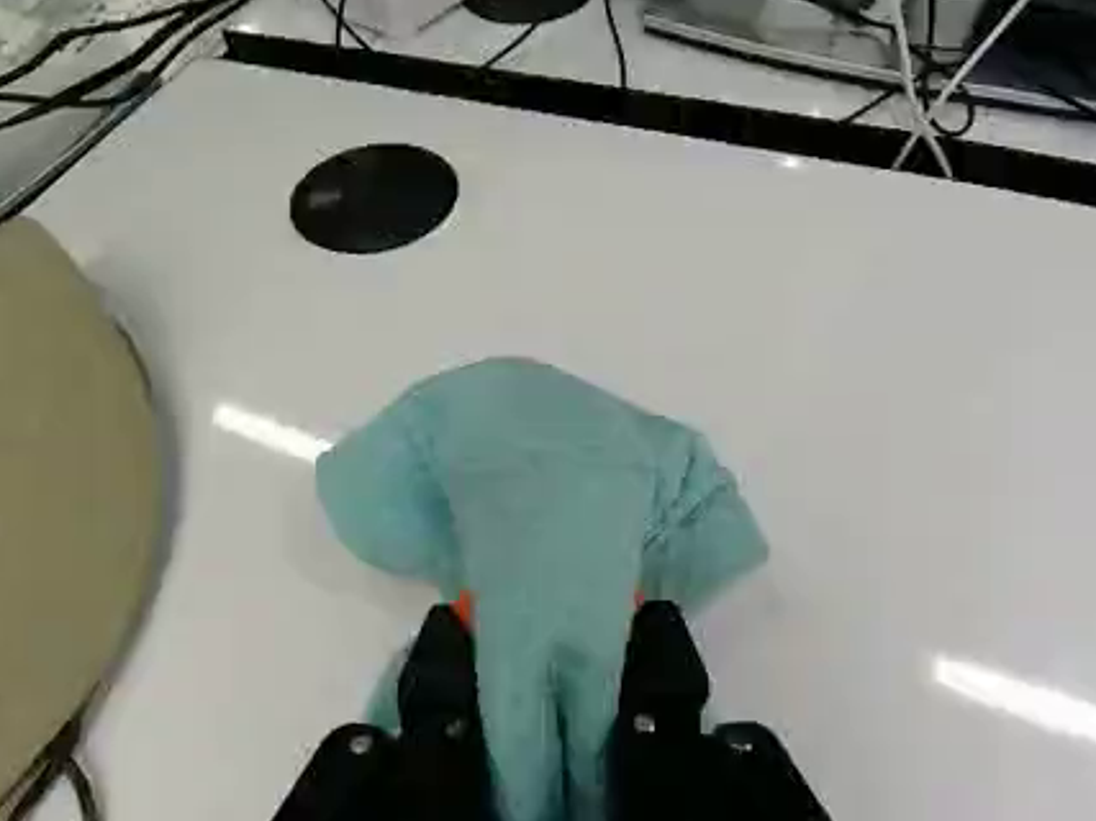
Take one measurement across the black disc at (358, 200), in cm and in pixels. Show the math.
Actual size ≈ 8.6 cm
Opposite edges: (291, 200), (455, 200)
Size in pixels = 455 − 291 = 164 px
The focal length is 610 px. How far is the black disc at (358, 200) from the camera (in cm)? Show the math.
Distance = focal length × actual size / size in pixels = 610 × 8.6 / 164 = 32.0 cm
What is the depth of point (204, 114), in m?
0.36
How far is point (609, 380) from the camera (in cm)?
25.2
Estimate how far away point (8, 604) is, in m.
0.20
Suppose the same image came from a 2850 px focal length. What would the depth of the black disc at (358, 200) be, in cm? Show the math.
Distance = focal length × actual size / size in pixels = 2850 × 8.6 / 164 = 149.5 cm
